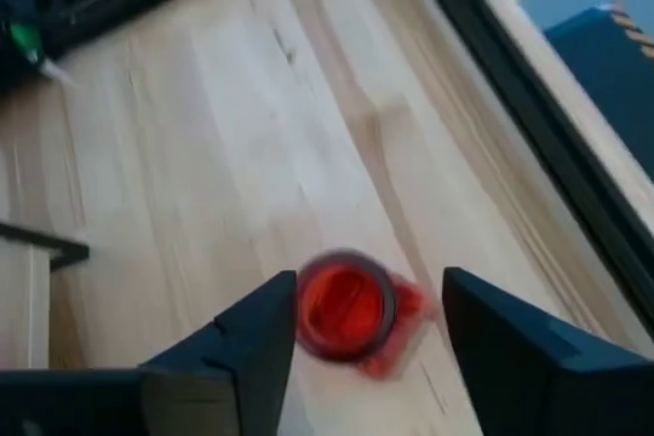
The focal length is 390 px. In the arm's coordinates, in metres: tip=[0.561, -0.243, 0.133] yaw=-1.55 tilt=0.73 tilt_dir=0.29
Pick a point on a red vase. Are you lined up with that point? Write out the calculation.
Red vase: pixel (345, 307)
Where the gripper would land if lowered vertically: (381, 296)
Gap right in the image ≈ -0.013 m
Gap up in the image ≈ -0.003 m
Image right, in the arm's axes = (cos(yaw), sin(yaw)) = (cos(-1.55), sin(-1.55)) = (0.021, -1.000)
Image up, in the arm's axes = (-sin(yaw), cos(yaw)) = (1.000, 0.021)
Move = gap right × image right + gap up × image up = -0.013 × (0.021, -1.000) + (-0.003) × (1.000, 0.021) = (-0.003, 0.013) m
Goal = tip + move = (0.561, -0.243) + (-0.003, 0.013) = (0.558, -0.230) m
Length of the move = √((-0.003)² + 0.013²) = 0.013 m
Lined up (within 0.02 m)? 0.013 < 0.02, so yes
